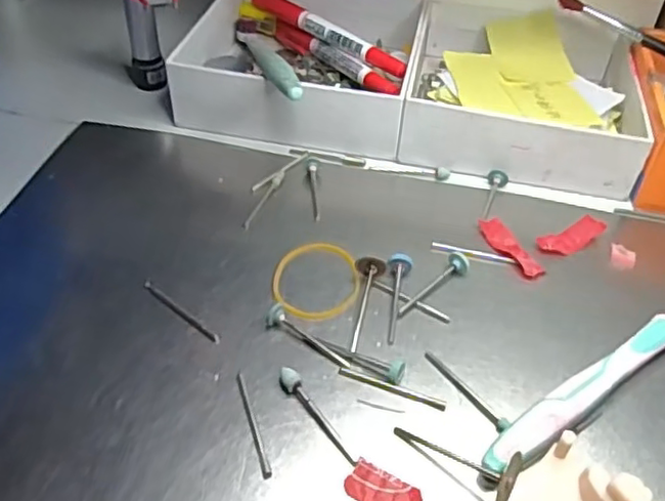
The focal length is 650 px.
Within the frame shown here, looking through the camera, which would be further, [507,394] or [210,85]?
[210,85]

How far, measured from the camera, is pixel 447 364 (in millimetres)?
265

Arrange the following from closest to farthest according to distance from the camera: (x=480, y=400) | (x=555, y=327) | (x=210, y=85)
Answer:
(x=480, y=400), (x=555, y=327), (x=210, y=85)

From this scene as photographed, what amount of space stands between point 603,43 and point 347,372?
30.1 cm

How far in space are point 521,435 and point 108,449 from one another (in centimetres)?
14.5

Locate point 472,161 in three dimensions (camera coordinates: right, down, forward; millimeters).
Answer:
(77, -49, 354)

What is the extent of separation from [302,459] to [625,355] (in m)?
0.134

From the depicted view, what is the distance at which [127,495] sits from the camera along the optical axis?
0.226 m

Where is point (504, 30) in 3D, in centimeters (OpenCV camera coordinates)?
(11.4, -14.6, 42.2)

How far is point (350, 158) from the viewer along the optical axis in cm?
36.7

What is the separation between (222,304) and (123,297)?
0.042m

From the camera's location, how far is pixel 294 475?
9.07 inches

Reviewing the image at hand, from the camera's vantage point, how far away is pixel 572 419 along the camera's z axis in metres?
0.234

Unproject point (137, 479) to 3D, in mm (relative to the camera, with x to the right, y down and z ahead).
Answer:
(-66, 78, 230)

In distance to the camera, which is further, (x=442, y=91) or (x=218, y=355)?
(x=442, y=91)

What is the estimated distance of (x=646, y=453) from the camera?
23.9 cm

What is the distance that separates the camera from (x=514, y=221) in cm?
32.9

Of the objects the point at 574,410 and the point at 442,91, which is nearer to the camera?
the point at 574,410

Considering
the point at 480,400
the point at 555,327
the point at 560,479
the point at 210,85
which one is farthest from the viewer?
the point at 210,85

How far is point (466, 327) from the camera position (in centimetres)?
28.0

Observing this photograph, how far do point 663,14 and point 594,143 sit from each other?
0.139 meters

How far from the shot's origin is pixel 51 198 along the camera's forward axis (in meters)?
0.338

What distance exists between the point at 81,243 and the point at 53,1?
296 millimetres
